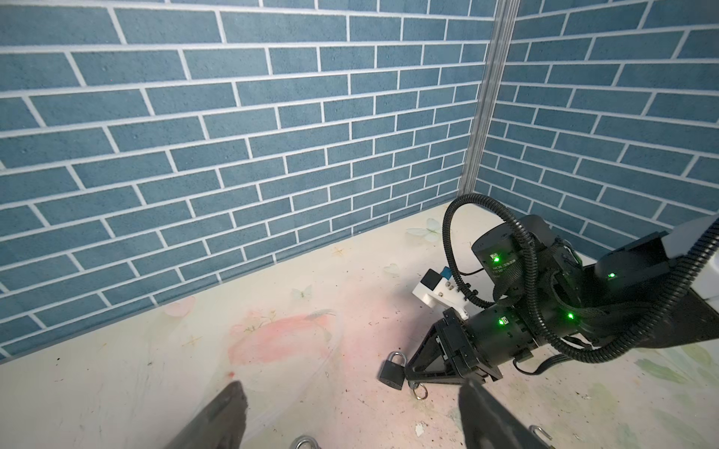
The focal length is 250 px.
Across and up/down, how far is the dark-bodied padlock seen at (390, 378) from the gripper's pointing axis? 60 millimeters to the right / 223 millimeters down
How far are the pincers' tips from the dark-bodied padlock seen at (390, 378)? 289 millimeters
